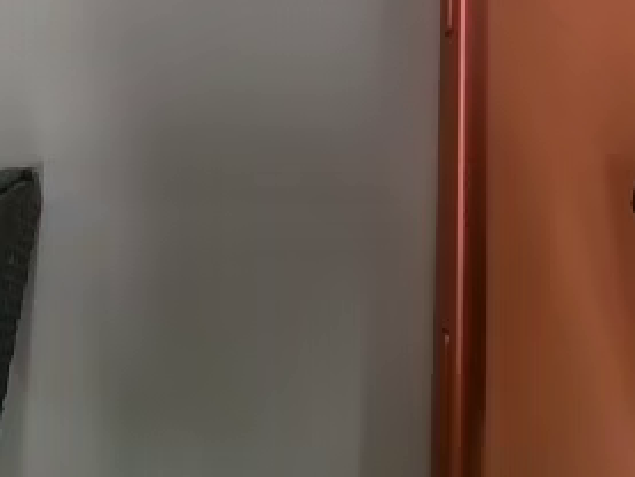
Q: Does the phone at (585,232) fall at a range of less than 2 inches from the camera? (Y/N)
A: N.
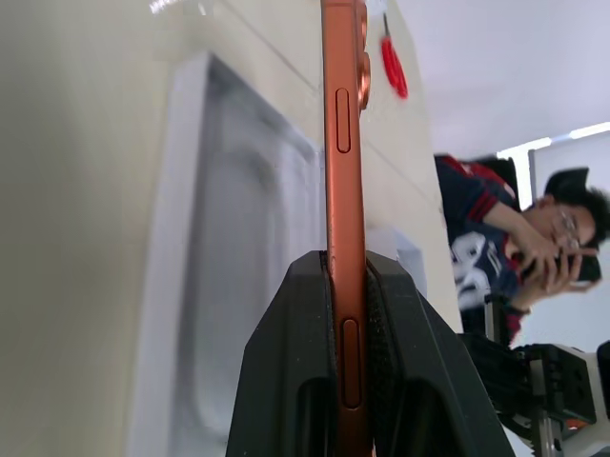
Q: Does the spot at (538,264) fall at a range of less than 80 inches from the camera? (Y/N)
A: Y.
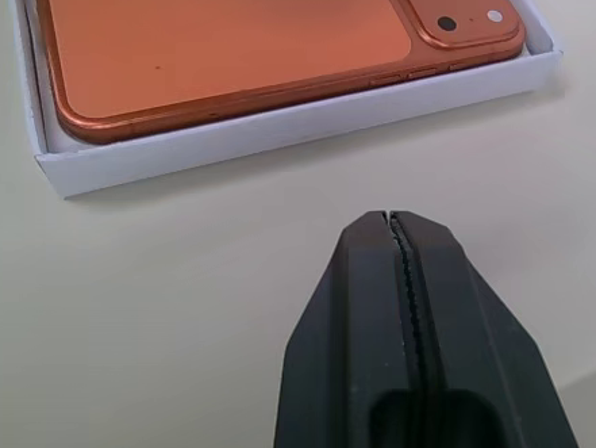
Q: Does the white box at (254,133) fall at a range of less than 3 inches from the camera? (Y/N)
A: N.
